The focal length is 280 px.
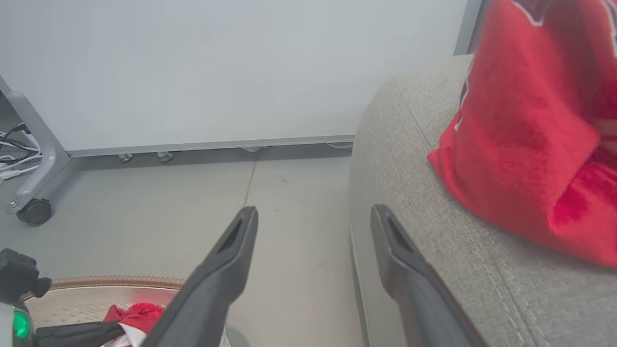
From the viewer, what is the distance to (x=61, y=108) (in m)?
0.65

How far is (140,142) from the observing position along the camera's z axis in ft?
2.35

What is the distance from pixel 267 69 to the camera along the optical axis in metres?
0.61

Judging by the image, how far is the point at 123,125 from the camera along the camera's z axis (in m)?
0.68

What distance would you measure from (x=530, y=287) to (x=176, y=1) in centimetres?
64.4

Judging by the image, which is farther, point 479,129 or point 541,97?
point 479,129

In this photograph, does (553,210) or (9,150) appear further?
(9,150)

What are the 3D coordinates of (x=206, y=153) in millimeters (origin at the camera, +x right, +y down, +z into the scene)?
(-300, -59, 832)

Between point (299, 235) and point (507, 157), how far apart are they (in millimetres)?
483

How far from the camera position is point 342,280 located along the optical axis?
0.50 m

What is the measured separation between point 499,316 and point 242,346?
0.41m

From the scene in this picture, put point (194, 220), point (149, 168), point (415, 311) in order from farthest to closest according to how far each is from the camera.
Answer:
1. point (149, 168)
2. point (194, 220)
3. point (415, 311)

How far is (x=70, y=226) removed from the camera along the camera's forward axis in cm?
63.0

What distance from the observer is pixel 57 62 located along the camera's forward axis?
58.1cm

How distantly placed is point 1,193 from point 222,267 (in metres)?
1.05

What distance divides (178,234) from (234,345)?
0.28m

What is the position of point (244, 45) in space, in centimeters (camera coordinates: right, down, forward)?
(-12.9, -25.6, 57.8)

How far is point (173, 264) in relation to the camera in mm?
542

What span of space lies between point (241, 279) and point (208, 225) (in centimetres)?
57.4

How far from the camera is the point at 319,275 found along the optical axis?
510 millimetres

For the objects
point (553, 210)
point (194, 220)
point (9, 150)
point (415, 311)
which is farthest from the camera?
point (9, 150)

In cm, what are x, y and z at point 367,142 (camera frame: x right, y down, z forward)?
(6.8, -3.4, 32.2)

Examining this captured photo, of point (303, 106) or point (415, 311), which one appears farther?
point (303, 106)
